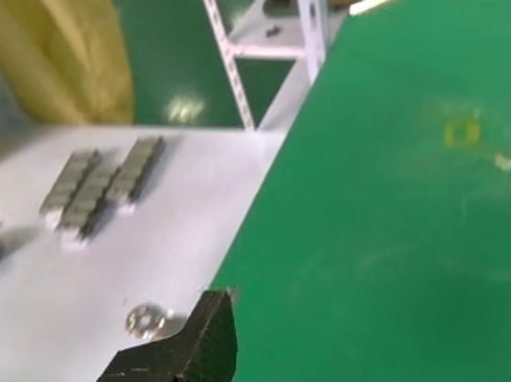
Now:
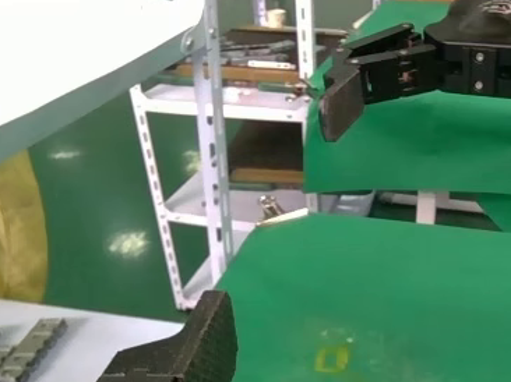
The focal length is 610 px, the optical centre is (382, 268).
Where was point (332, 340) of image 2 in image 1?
[459, 115]
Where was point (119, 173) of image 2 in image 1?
[172, 20]
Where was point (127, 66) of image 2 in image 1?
out of view
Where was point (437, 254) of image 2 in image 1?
out of view
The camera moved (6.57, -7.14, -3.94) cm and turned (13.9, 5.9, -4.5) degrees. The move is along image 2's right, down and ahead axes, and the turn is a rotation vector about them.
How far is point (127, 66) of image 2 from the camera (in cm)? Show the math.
Same point in image 1: out of view, so can't triangulate
Depth ~ 48.3 cm
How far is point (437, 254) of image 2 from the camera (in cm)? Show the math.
Same point in image 1: out of view, so can't triangulate
Depth ~ 75.7 cm
